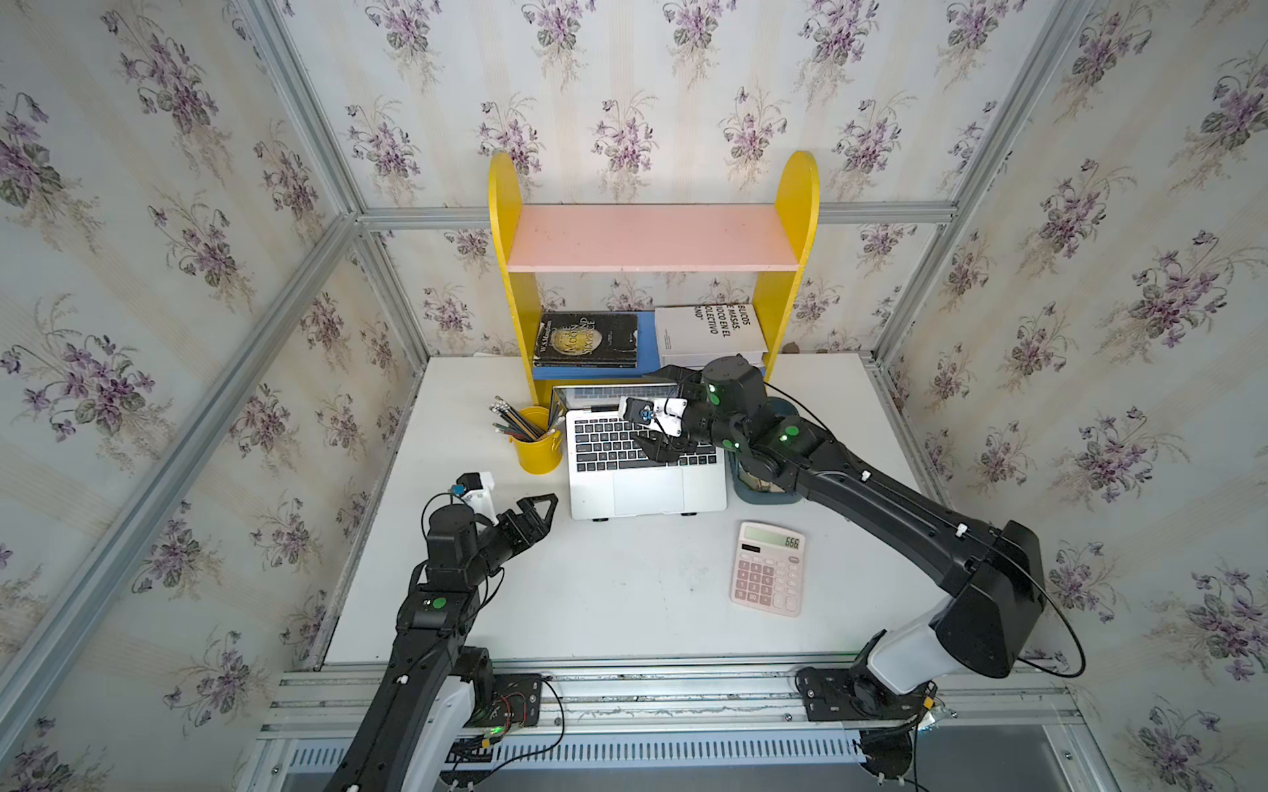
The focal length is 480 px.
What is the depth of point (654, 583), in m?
0.867
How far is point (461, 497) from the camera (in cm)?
72.6
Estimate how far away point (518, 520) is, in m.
0.712
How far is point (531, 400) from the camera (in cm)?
105.6
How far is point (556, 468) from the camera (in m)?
1.017
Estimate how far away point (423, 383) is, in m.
1.170
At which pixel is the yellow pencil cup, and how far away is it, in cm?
(543, 455), 96.4 cm
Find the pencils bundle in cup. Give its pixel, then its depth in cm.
(511, 423), 93.8 cm
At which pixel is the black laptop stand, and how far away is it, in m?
(599, 519), 0.930 m
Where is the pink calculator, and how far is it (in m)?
(767, 572), 0.859 m
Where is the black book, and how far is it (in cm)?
(609, 340), 103.6 cm
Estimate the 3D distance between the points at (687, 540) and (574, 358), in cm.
42.9
